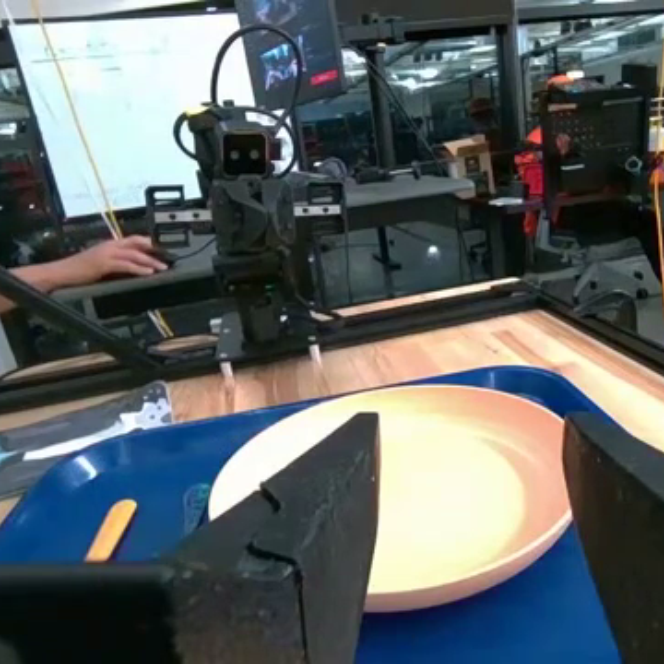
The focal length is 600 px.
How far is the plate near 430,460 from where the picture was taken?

46.4 cm.

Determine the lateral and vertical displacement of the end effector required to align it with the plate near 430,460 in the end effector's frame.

0.5 cm to the left / 20.0 cm down.

